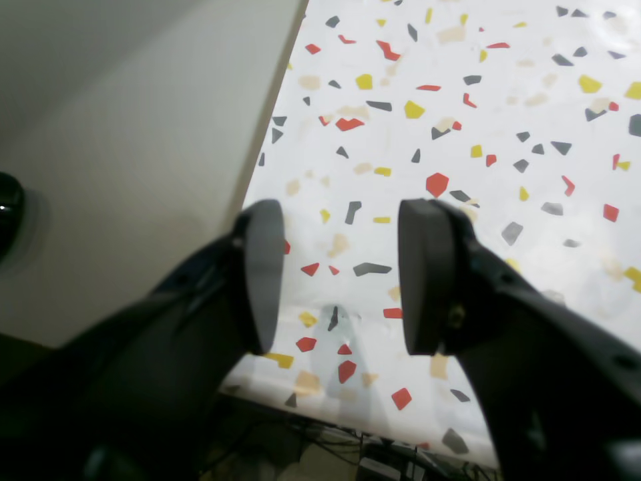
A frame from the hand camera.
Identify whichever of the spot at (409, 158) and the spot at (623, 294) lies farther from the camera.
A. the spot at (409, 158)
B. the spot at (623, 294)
A
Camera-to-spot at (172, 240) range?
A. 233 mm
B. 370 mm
A
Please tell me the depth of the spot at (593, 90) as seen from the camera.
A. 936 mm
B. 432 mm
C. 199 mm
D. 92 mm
C
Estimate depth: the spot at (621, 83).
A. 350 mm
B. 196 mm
B
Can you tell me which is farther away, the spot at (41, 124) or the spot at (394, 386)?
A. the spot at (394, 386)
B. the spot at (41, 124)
B
